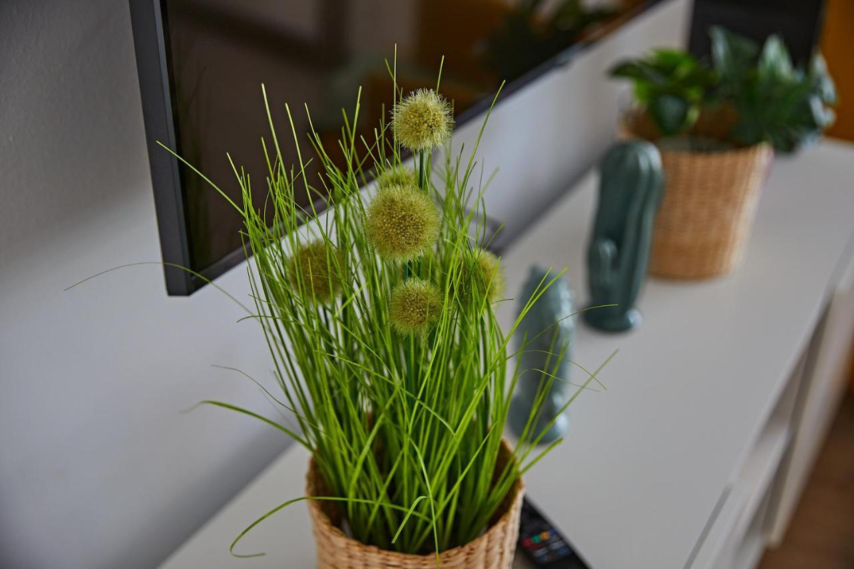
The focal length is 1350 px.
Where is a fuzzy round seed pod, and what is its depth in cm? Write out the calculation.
Location: (402, 222)
Edges: (399, 185), (404, 261)
Size in pixels = sqrt((404 - 399)**2 + (261 - 185)**2) = 76 px
Real size ~ 4.6 cm
Distance = focal length * real size / size in pixels = 1350 * 4.6 / 76 = 81.7 cm
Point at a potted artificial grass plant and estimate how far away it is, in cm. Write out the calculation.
Location: (393, 346)
Edges: (352, 117), (430, 565)
Size in pixels = sqrt((430 - 352)**2 + (565 - 117)**2) = 455 px
Real size ~ 30.1 cm
Distance = focal length * real size / size in pixels = 1350 * 30.1 / 455 = 89.3 cm
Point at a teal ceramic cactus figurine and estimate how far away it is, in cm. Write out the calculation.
Location: (622, 233)
Edges: (608, 330), (637, 140)
Size in pixels = sqrt((637 - 608)**2 + (330 - 140)**2) = 192 px
Real size ~ 18.7 cm
Distance = focal length * real size / size in pixels = 1350 * 18.7 / 192 = 131.5 cm
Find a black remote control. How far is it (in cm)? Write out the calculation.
Location: (545, 541)
Edges: (521, 515), (570, 568)
Size in pixels = sqrt((570 - 521)**2 + (568 - 515)**2) = 72 px
Real size ~ 5.7 cm
Distance = focal length * real size / size in pixels = 1350 * 5.7 / 72 = 106.9 cm
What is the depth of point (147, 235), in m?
1.03
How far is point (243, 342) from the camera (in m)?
1.16
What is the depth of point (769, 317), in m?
1.37
